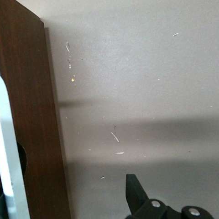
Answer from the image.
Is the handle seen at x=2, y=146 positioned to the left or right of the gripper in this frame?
For the handle seen at x=2, y=146, it's left.
